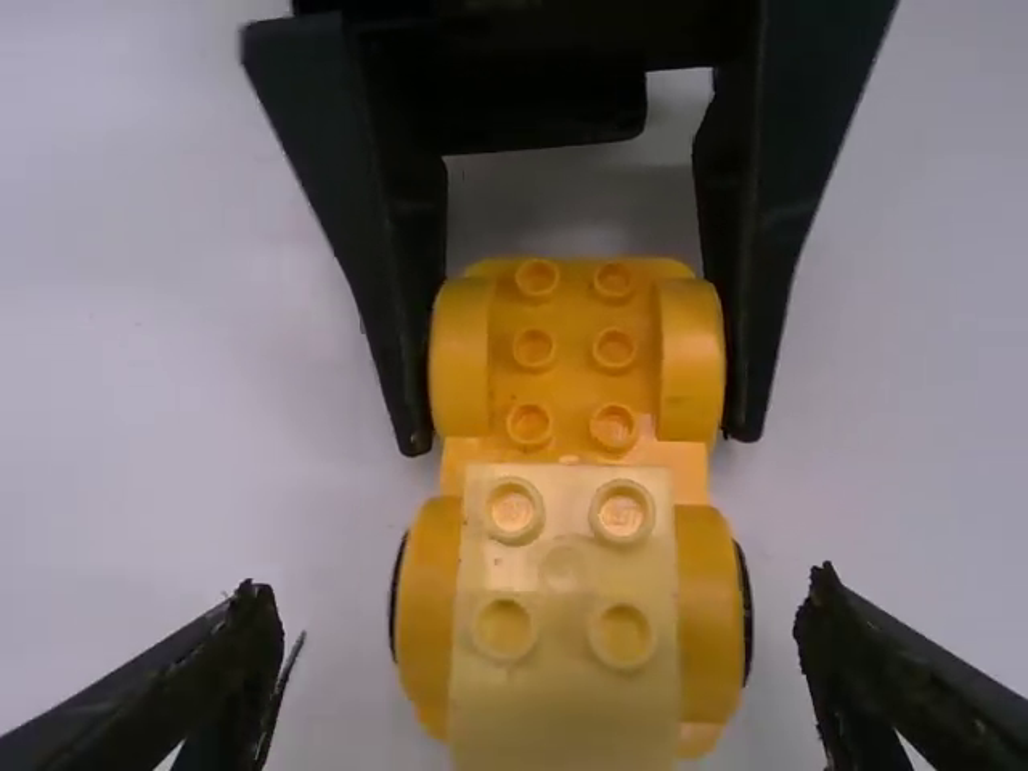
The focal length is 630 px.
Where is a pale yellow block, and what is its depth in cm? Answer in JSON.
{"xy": [567, 619], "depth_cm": 9.3}
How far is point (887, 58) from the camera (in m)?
0.18
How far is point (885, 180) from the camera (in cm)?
16.6
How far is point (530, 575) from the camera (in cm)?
9.5
